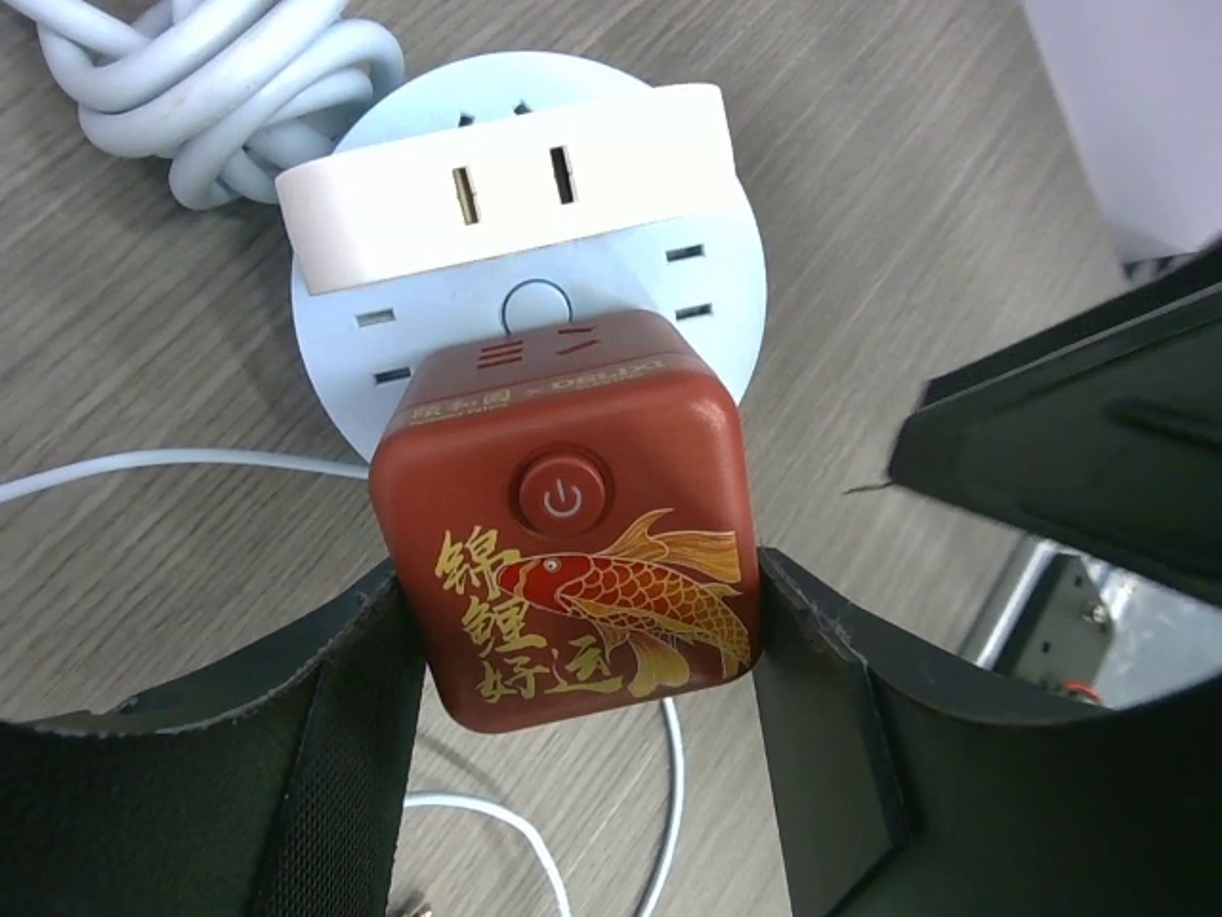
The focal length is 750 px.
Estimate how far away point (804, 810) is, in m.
0.106
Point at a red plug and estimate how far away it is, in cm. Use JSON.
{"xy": [558, 476], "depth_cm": 10.6}
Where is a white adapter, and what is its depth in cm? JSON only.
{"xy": [673, 247], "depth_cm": 15.3}
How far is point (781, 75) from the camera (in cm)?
25.4
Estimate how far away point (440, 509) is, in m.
0.108
